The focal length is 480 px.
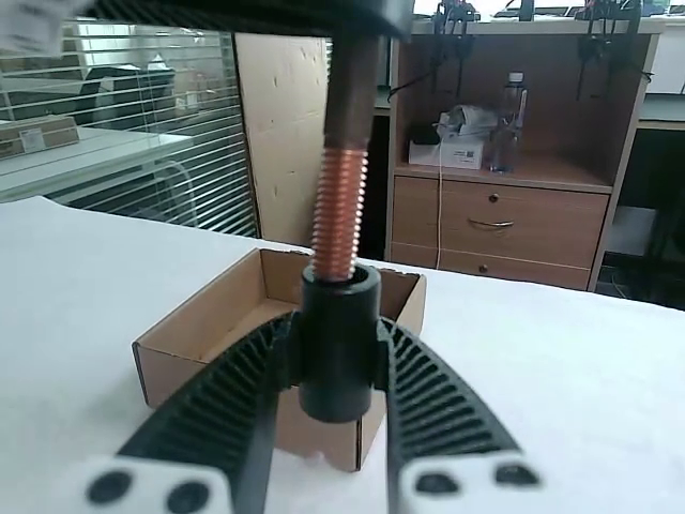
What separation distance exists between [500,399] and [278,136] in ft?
4.909

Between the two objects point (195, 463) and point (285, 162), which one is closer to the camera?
point (195, 463)

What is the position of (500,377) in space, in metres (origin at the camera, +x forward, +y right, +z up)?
(0.353, 0.108, -0.088)

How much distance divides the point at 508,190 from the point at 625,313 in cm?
122.0

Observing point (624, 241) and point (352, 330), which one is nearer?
point (352, 330)

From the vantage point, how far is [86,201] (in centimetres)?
105.5

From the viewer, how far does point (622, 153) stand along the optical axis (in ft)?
4.924

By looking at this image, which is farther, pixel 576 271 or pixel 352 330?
pixel 576 271

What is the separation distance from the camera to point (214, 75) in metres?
1.369

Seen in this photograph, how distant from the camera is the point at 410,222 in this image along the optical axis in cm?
175.6

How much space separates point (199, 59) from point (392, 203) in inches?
30.91

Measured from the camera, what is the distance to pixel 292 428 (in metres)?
0.281

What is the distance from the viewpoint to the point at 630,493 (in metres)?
0.265

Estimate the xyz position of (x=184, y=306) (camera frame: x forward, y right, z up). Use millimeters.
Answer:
(336, -116, -34)

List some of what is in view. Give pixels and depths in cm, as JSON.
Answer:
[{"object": "black sleeve", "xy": [339, 326], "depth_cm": 12.2}]

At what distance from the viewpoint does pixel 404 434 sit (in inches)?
3.49

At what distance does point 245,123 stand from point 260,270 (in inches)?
47.15

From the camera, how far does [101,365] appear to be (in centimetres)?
35.9
